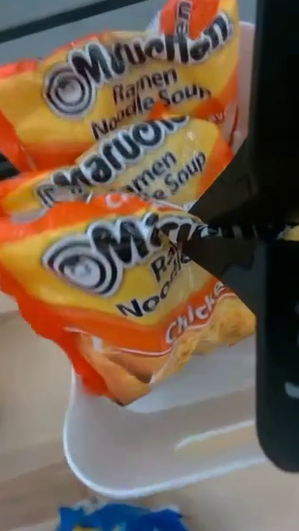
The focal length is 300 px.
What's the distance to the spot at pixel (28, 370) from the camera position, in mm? It's roughly 195 mm from the lens.
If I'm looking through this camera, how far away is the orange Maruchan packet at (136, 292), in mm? I'd say 100 mm.
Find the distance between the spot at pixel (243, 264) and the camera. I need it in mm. Roughly 64 mm from the viewpoint.
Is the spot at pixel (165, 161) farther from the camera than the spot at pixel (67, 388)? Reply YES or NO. NO
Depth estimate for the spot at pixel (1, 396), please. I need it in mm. That's 192 mm.
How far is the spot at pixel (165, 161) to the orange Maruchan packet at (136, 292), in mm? They're about 69 mm apart.
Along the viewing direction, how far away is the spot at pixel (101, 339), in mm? Maybe 114 mm.
